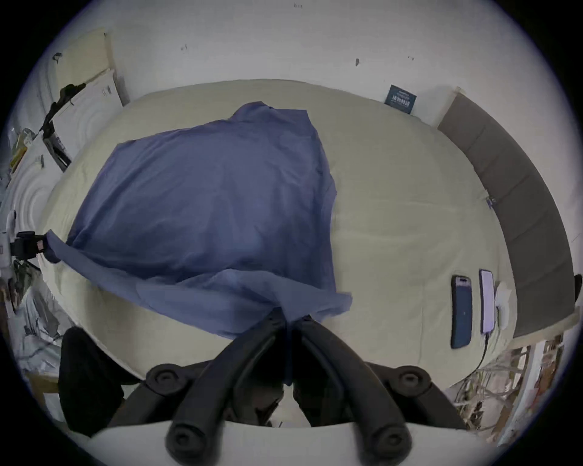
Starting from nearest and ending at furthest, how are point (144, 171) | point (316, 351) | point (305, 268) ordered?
point (316, 351) → point (305, 268) → point (144, 171)

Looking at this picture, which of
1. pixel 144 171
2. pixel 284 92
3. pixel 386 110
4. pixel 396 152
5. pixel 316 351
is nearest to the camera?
pixel 316 351

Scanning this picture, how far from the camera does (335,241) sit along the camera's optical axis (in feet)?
0.84

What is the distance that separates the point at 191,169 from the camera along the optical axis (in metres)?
0.29

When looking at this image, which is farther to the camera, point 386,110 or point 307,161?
point 386,110

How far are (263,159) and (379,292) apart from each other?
305 millimetres

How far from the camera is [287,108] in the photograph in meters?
0.45

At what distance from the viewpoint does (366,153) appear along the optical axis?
0.37 metres

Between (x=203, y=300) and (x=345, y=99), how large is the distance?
33.34 inches

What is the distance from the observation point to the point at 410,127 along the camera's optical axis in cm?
53.4

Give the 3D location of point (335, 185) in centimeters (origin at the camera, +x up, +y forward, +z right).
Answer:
(8.4, 29.2, 7.7)

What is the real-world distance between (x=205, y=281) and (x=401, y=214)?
13.71 inches

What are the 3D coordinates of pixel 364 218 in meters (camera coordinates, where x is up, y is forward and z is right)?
(0.026, 0.278, 0.124)

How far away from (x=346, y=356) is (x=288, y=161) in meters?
0.32

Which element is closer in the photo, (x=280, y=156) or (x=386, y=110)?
(x=280, y=156)

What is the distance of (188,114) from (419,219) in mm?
724

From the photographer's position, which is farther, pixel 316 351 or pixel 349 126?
pixel 349 126

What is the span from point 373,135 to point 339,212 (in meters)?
0.33

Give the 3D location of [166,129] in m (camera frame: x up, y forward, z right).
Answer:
(0.315, 0.369, -0.380)

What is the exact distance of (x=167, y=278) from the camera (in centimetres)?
20.0

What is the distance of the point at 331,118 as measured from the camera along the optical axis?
0.44 meters

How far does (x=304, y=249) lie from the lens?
0.23 metres

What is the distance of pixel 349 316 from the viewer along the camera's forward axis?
0.21 m
